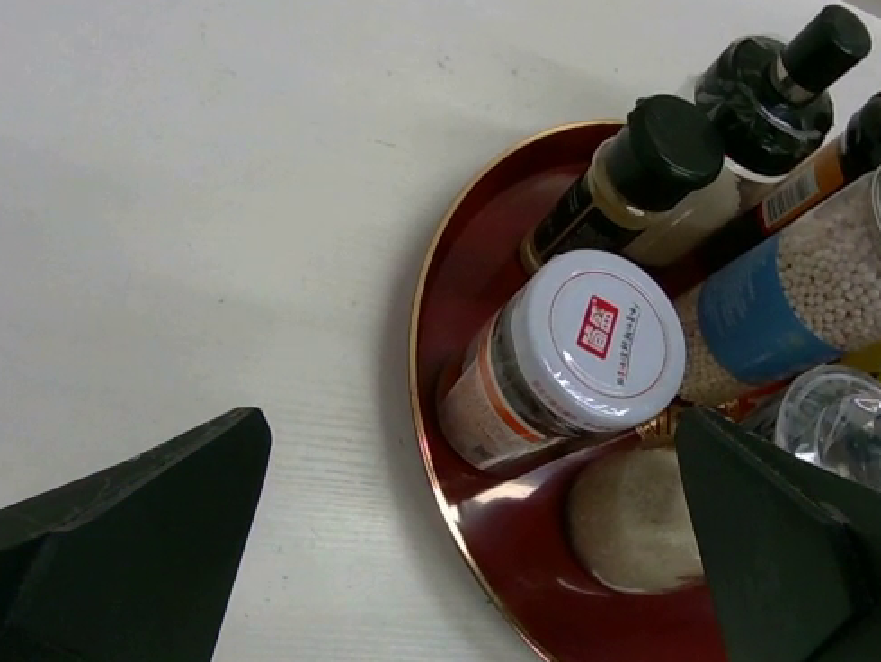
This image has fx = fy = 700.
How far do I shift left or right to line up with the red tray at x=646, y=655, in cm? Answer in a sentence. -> The left-right offset of the red tray at x=646, y=655 with respect to the end effector is 7.1 centimetres right.
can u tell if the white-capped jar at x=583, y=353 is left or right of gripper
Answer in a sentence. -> The white-capped jar at x=583, y=353 is positioned to the gripper's right.
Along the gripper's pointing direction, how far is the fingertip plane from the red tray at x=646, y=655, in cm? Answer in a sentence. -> Depth-wise, along the approach, the red tray at x=646, y=655 lies in front of the fingers by 0.6 centimetres.
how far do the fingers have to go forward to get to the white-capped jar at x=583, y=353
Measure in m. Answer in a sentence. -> Projected onto the approach axis, the distance from the fingertips to the white-capped jar at x=583, y=353 comes to 0.058 metres.
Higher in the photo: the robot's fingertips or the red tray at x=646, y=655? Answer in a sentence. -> The robot's fingertips are higher in the photo.
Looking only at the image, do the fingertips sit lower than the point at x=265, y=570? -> No.
